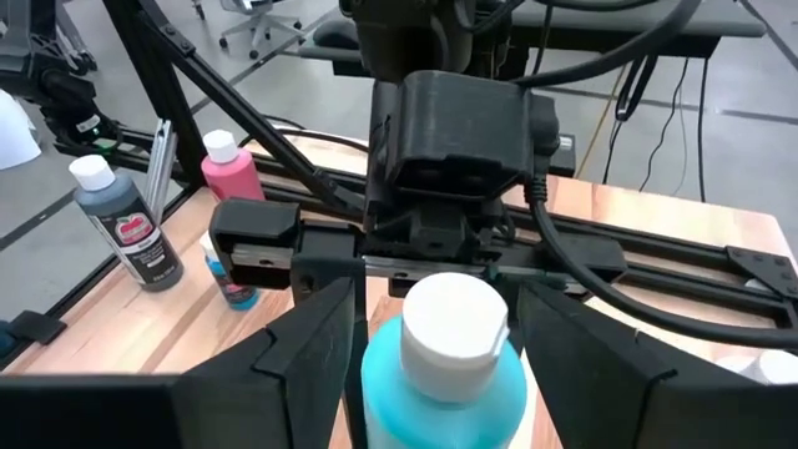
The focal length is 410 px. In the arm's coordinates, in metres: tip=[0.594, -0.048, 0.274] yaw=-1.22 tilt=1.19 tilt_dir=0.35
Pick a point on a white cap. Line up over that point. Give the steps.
White cap: pixel (455, 331)
Where the gripper would land: (439, 295)
Error right in the picture ≈ 0.003 m
Error up in the picture ≈ -0.012 m
Picture right, in the arm's axes = (cos(yaw), sin(yaw)) = (cos(-1.22), sin(-1.22)) = (0.344, -0.939)
Picture up, in the arm's axes = (-sin(yaw), cos(yaw)) = (0.939, 0.344)
Move = error right × picture right + error up × picture up = 0.003 × (0.344, -0.939) + (-0.012) × (0.939, 0.344) = (-0.010, -0.007) m
New position = tip + move = (0.594, -0.048) + (-0.010, -0.007) = (0.584, -0.055) m
Distance to move = √((-0.010)² + (-0.007)²) = 0.012 m
Already lined up (within 0.02 m)? 0.012 < 0.02, so yes
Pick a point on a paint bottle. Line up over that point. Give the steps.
Paint bottle: pixel (109, 200)
Where the gripper would land: (439, 295)
Error right in the picture ≈ -0.280 m
Error up in the picture ≈ 0.223 m
Picture right, in the arm's axes = (cos(yaw), sin(yaw)) = (cos(-1.22), sin(-1.22)) = (0.344, -0.939)
Picture up, in the arm's axes = (-sin(yaw), cos(yaw)) = (0.939, 0.344)
Move = error right × picture right + error up × picture up = -0.280 × (0.344, -0.939) + 0.223 × (0.939, 0.344) = (0.113, 0.340) m
New position = tip + move = (0.594, -0.048) + (0.113, 0.340) = (0.707, 0.292) m
Distance to move = √(0.113² + 0.340²) = 0.358 m
Already lined up (within 0.02 m)? 0.358 ≥ 0.02, so no
